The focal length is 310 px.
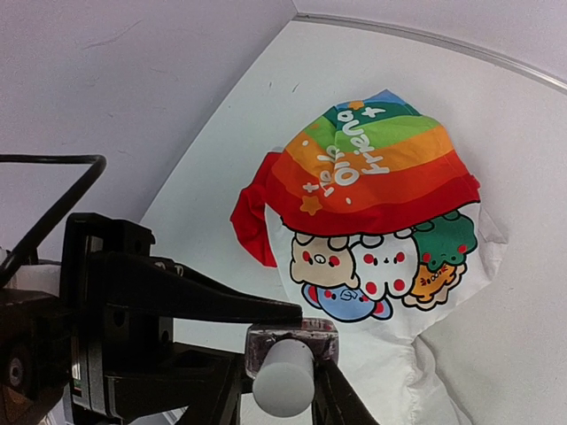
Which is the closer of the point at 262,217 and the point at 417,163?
the point at 417,163

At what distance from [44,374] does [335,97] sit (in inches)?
20.73

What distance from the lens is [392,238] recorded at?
0.292 m

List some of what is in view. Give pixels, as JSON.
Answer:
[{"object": "bottle", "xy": [292, 341]}]

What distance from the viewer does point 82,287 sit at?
4.19 inches

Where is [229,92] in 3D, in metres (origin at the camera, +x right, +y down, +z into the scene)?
(-0.103, -0.264, 0.628)

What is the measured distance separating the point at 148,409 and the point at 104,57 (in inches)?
21.03

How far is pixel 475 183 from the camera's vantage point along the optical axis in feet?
1.062

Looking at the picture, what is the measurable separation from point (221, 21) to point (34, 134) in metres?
0.425

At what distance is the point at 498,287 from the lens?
29.3cm

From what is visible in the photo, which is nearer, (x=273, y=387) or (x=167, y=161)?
(x=273, y=387)

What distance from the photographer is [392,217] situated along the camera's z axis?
0.307 metres

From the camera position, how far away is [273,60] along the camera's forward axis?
607mm

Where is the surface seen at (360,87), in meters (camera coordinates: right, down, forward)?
(0.143, -0.216, 0.481)

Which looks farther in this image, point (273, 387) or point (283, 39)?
point (283, 39)

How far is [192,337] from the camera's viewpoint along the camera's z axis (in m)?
0.458

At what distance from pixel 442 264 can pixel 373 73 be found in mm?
355

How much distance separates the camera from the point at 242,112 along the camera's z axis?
1.917 feet
